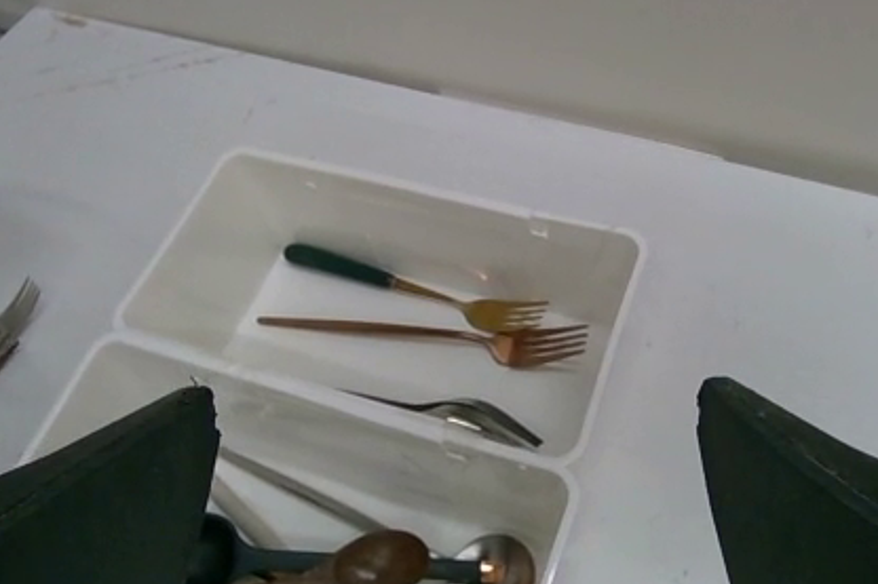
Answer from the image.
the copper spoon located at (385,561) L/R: left
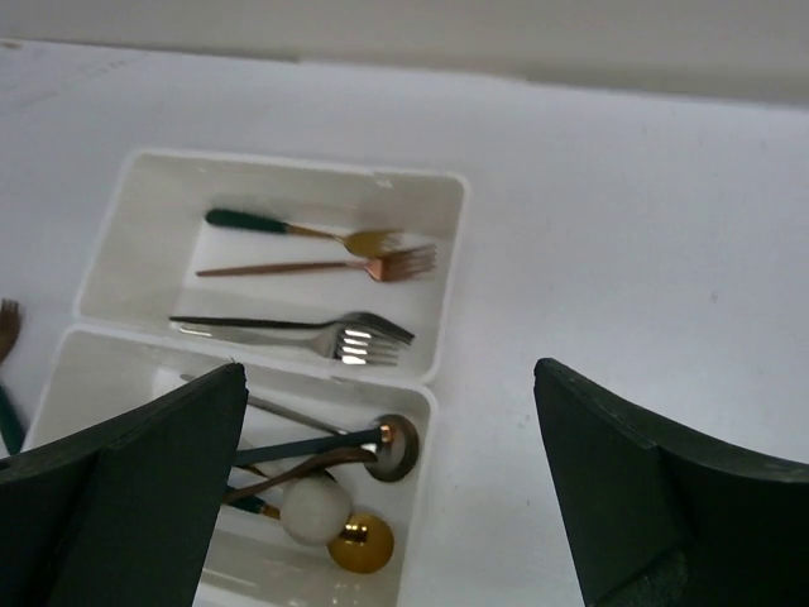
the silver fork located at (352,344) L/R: left
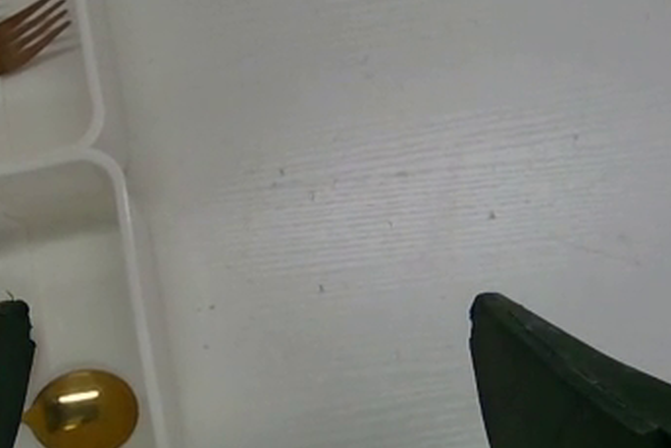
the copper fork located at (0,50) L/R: left
